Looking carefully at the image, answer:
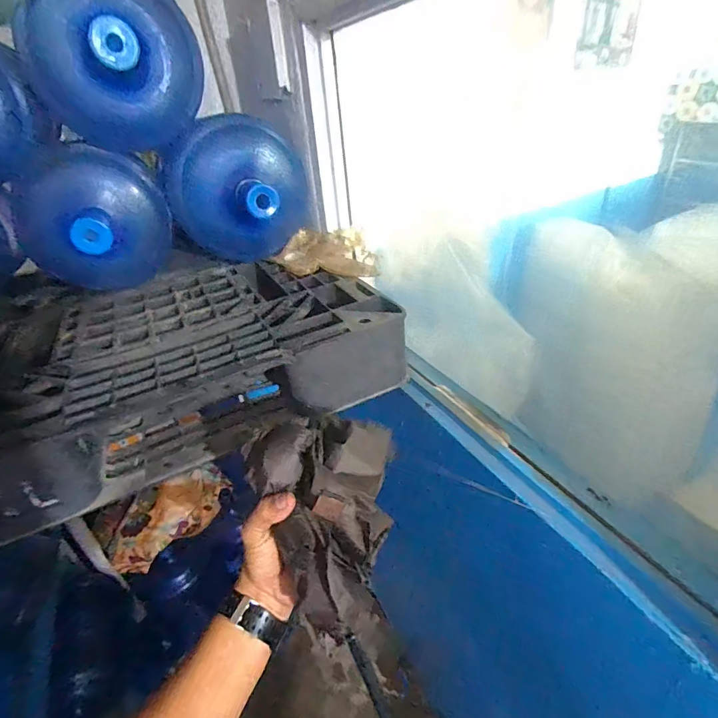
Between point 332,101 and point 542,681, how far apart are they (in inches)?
56.56

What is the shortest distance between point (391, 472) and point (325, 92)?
127.3cm

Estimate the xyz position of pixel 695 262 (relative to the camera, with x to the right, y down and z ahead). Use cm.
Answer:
(123.4, -35.6, 153.9)

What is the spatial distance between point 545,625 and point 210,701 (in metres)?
1.086

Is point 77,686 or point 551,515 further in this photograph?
point 77,686

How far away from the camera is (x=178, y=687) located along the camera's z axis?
0.353 metres

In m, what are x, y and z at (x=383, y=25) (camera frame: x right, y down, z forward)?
(0.066, -0.881, 1.108)

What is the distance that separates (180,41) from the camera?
642 mm

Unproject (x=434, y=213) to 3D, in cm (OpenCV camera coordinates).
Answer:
(22.2, -42.8, 123.2)

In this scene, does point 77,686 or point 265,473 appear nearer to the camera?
point 265,473

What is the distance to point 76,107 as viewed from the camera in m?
0.664

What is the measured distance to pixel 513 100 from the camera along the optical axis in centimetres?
138.4

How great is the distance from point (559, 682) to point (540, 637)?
0.346ft

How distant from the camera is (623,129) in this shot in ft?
5.568

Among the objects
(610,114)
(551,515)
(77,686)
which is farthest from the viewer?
(610,114)

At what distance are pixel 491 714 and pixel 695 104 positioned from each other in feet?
6.888

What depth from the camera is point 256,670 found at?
1.263ft

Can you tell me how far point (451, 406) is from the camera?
714mm

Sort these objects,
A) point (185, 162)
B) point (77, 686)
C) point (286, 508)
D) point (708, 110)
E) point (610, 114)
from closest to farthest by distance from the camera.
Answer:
point (286, 508) < point (185, 162) < point (77, 686) < point (708, 110) < point (610, 114)

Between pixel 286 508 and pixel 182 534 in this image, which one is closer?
pixel 286 508

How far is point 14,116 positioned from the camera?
694 millimetres

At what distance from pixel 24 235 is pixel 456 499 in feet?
4.524

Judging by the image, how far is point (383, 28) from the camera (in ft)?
3.657
